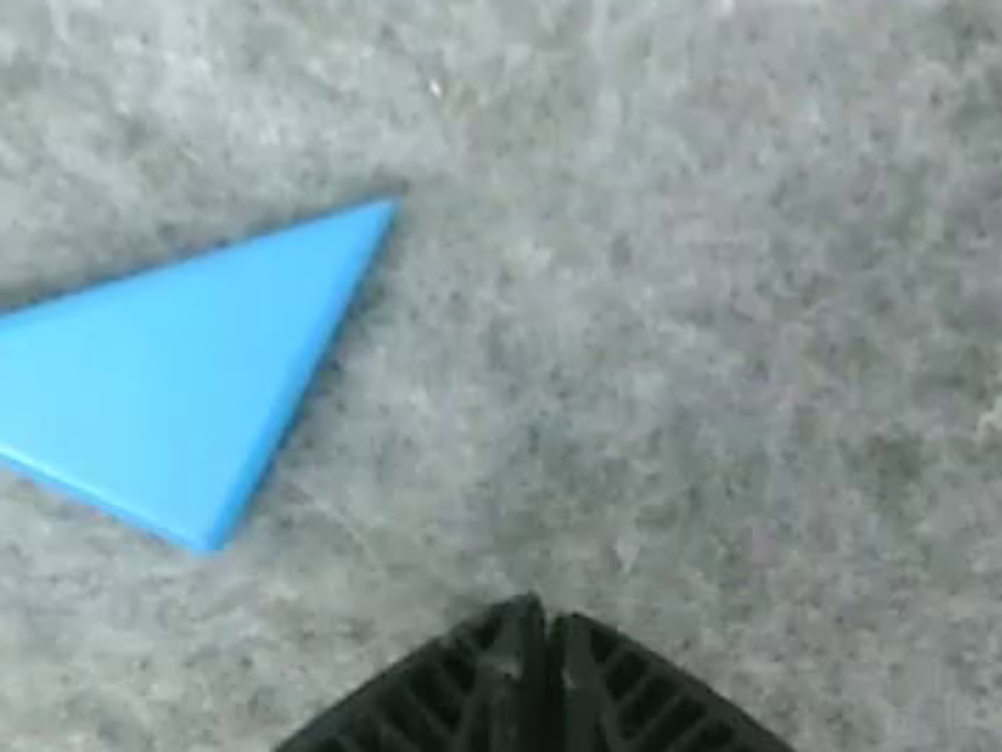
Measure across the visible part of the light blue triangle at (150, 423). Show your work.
Real span ≈ 2.3 cm
Opposite edges: (107, 280), (188, 549)
Span in pixels = √((188 - 107)² + (549 - 280)²) = 281 px
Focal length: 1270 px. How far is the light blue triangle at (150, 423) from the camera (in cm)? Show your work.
Depth = focal length · real span / span in pixels = 1270 · 2.3 / 281 = 10.4 cm
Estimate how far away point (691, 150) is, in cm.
11.7
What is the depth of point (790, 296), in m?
0.12
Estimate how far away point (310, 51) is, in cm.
11.3
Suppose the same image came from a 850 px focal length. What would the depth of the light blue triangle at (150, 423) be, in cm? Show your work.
Depth = focal length · real span / span in pixels = 850 · 2.3 / 281 = 7.0 cm
